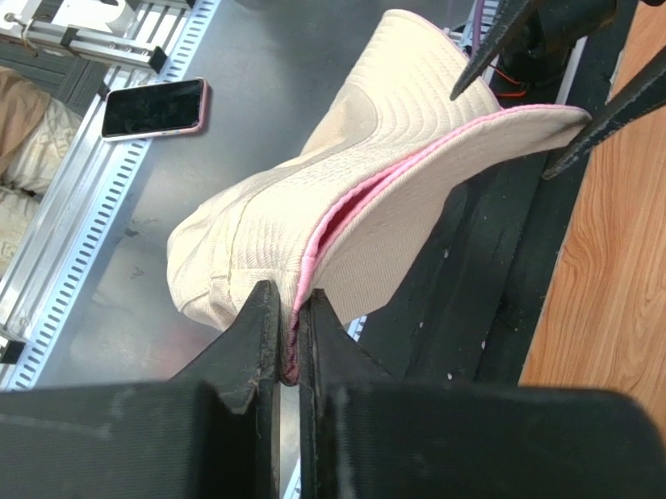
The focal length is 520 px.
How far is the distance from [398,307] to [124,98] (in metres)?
0.472

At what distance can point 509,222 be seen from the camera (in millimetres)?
542

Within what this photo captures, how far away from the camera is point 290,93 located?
2.123 feet

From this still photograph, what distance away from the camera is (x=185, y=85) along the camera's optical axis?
677mm

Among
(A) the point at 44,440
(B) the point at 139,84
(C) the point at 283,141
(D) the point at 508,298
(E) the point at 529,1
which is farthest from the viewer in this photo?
(B) the point at 139,84

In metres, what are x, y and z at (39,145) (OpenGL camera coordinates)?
(-0.536, 0.190, -0.904)

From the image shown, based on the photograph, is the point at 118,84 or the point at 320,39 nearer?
the point at 320,39

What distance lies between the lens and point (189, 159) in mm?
657

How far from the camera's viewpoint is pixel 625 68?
56.1 cm

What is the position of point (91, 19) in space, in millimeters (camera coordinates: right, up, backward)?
(-372, 355, -765)

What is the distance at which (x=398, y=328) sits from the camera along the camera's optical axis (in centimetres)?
53.8

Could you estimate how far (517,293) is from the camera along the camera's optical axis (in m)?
0.529

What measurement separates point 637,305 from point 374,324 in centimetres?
24.3

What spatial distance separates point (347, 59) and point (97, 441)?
2.165 ft

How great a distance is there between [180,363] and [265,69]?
0.384 meters

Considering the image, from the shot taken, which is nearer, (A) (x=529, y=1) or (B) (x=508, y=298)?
(A) (x=529, y=1)

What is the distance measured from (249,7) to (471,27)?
30.1 centimetres

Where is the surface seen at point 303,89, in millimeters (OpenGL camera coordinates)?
(-37, 201, -645)

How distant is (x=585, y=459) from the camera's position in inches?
1.28

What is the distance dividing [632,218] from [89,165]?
652 millimetres

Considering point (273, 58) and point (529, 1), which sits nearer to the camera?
point (529, 1)

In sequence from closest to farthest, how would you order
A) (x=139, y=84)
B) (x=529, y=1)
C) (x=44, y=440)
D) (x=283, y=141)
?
(x=44, y=440) < (x=529, y=1) < (x=283, y=141) < (x=139, y=84)

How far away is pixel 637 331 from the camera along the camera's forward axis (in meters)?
0.491
